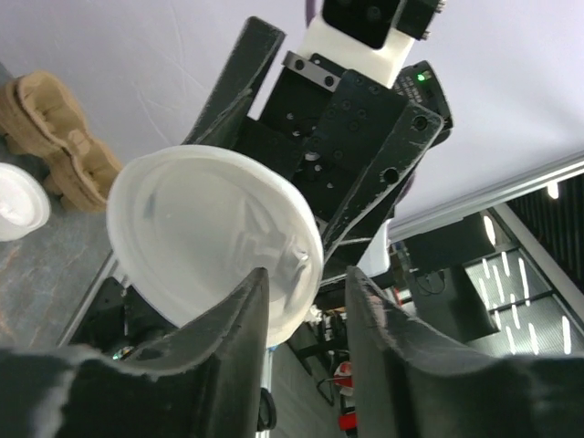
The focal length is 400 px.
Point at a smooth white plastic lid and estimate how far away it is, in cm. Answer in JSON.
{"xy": [211, 219], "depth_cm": 15.2}
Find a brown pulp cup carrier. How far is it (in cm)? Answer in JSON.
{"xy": [44, 100], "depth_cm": 59.0}
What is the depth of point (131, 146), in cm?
75.2
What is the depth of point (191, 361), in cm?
6.4
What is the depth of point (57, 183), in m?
0.58
